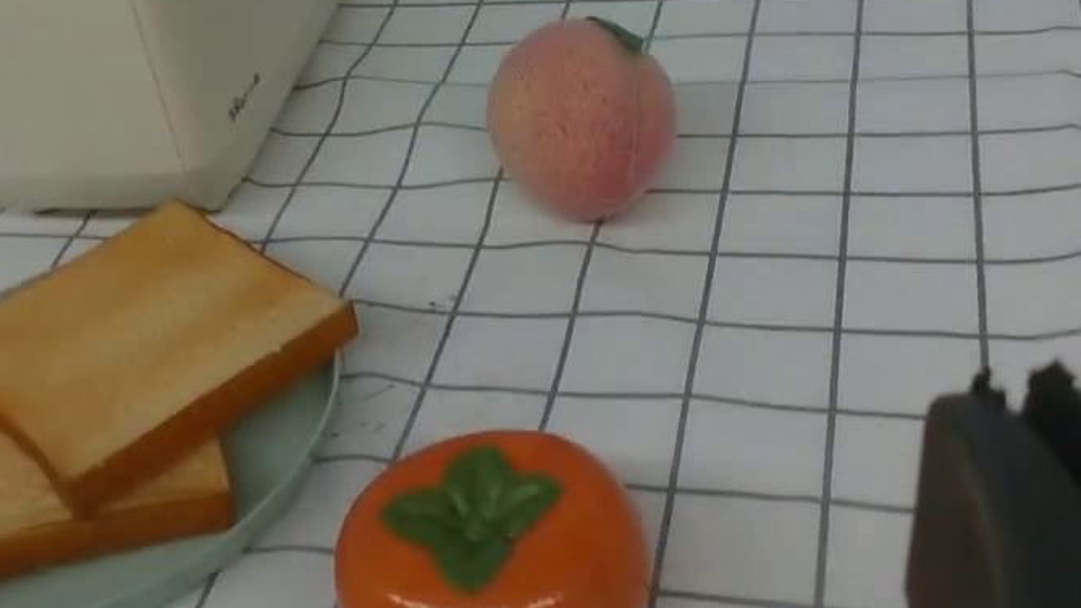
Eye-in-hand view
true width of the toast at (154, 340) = 4.4 in.
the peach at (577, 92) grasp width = 2.8 in.
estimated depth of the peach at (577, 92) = 21.5 in.
